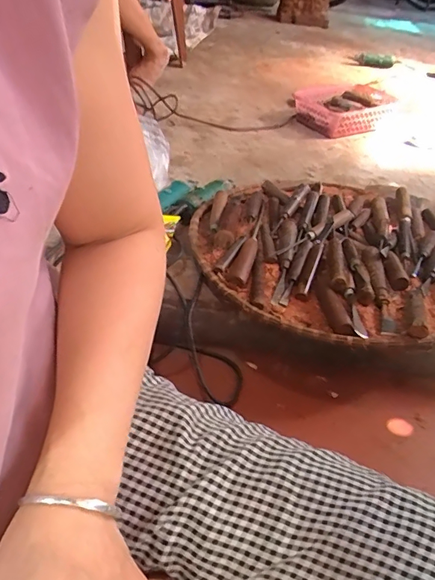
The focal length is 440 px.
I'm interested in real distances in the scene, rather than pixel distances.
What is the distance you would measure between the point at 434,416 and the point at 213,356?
1.166 feet

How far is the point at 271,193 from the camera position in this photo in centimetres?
89.7

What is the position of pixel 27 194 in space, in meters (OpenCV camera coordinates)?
(-0.078, -0.039, 0.189)

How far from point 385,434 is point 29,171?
59.9 centimetres

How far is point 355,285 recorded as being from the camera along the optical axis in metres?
0.665

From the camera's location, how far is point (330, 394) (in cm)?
66.6

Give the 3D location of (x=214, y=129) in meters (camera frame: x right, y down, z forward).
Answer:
(-0.006, -0.467, 1.325)

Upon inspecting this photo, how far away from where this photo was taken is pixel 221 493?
32.6cm

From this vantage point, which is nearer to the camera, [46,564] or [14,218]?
[14,218]

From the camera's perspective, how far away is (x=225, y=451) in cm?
35.4

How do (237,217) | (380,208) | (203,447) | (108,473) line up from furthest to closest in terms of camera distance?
(380,208) → (237,217) → (203,447) → (108,473)

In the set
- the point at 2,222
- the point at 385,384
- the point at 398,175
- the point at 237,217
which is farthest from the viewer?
the point at 398,175

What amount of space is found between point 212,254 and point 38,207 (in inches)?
21.41

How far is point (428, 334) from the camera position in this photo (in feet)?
1.922

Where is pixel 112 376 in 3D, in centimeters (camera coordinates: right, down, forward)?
(-6.9, 5.8, 29.2)

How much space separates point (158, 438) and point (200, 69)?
1.743 m

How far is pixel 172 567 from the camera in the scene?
314 mm

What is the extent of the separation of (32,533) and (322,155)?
4.326ft

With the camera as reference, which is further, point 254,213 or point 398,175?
point 398,175

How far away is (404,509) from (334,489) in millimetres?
52

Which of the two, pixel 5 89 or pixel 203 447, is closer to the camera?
pixel 5 89

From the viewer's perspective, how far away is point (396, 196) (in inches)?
37.29

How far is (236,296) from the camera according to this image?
652 millimetres
